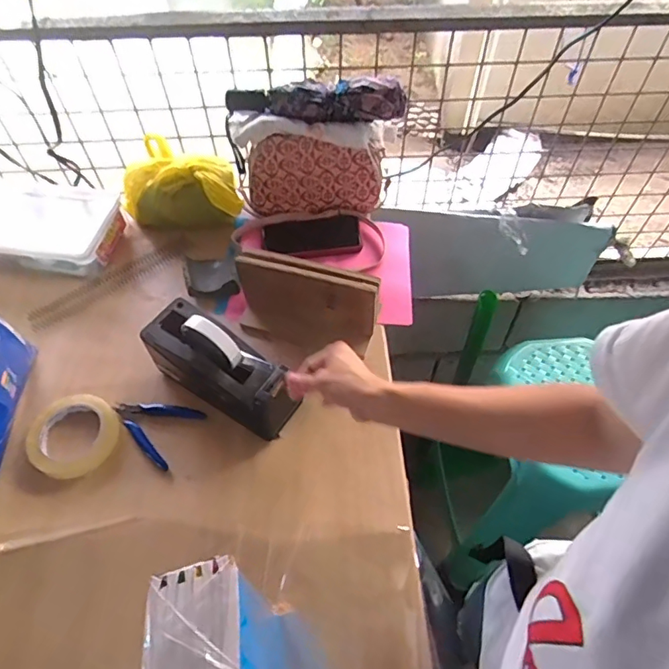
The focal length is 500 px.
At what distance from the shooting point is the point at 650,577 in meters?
0.21

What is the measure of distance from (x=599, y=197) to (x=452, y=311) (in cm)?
41.7

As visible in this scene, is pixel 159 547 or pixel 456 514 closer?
pixel 159 547

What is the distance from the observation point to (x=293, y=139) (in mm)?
791

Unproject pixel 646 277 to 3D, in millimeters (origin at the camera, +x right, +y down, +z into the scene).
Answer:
(823, -150, 1328)

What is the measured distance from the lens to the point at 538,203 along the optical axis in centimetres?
109.9

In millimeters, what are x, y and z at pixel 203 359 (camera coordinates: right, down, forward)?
(-166, 31, 633)

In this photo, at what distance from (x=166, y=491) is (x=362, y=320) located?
340 mm

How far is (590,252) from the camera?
1165 mm

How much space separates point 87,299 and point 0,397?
0.765ft

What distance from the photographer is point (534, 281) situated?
1.24 meters

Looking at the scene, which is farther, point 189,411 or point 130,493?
point 189,411

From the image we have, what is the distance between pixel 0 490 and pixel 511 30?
3.177 ft

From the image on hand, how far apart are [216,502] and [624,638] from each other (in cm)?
48.5

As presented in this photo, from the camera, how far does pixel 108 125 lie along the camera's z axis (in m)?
0.87

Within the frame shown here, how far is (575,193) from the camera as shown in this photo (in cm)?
107.9

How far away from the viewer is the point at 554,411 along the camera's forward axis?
451mm

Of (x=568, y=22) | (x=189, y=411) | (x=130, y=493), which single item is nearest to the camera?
(x=130, y=493)

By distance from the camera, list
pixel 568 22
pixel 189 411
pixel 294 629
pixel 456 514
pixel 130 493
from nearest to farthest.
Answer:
pixel 294 629 → pixel 130 493 → pixel 189 411 → pixel 568 22 → pixel 456 514

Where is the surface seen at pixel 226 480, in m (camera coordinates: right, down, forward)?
(-0.134, 0.181, 0.624)

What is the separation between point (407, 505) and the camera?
611 mm

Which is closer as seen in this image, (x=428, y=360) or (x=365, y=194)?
(x=365, y=194)

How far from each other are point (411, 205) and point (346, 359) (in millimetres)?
648
